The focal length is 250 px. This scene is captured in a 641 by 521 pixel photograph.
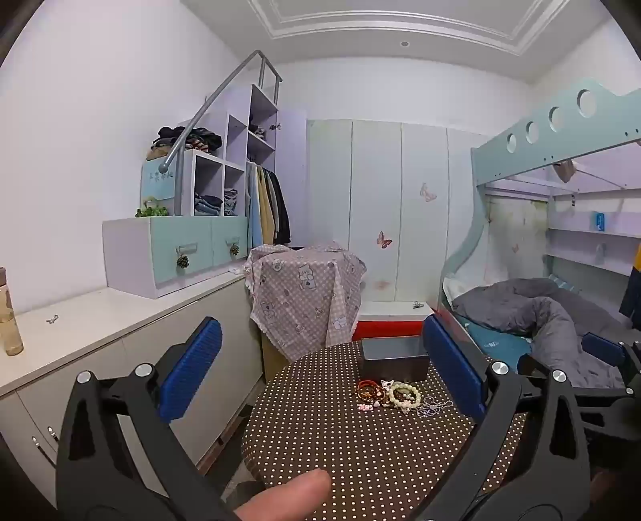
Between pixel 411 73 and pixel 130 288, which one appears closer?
pixel 130 288

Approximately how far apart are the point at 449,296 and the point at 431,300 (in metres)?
0.230

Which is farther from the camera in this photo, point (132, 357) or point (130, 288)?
point (130, 288)

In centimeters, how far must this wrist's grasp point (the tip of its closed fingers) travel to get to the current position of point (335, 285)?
105.9

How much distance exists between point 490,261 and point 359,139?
1.465 meters

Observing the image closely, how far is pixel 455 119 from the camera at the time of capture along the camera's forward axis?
1654 mm

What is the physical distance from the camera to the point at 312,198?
189.4 cm

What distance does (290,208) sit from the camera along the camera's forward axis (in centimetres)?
184.4

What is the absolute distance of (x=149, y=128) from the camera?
941 mm

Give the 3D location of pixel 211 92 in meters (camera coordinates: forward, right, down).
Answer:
(1.384, -0.790, -1.114)

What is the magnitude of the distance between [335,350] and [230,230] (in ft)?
2.893

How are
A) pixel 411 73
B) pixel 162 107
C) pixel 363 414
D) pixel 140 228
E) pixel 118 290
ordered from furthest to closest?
pixel 411 73, pixel 162 107, pixel 118 290, pixel 140 228, pixel 363 414

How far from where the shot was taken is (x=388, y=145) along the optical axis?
5.794 ft

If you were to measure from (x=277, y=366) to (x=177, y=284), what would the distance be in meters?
0.774

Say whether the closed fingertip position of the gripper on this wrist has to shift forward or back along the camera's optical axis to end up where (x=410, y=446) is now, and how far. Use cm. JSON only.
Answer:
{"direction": "forward", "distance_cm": 13.4}

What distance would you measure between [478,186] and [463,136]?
43.8 cm

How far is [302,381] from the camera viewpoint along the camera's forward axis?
0.456 m

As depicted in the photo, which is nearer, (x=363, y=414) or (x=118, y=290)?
(x=363, y=414)

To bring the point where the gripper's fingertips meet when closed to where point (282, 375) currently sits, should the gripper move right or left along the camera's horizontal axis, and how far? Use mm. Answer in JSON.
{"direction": "left", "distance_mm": 85}

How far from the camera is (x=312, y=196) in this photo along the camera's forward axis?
1.894 metres

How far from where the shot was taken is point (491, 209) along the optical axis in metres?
1.663

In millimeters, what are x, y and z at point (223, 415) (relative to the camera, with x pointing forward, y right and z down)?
(889, -455, 775)

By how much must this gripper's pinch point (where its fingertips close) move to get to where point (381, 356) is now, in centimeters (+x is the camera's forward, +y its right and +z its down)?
(31.0, 11.7, 17.6)

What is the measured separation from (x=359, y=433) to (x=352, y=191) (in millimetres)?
1711

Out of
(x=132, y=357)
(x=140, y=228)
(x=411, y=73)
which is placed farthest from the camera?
(x=411, y=73)

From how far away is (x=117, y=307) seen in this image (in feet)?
1.935

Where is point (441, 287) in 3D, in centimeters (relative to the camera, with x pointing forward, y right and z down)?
(178.2, 94.2, 31.2)
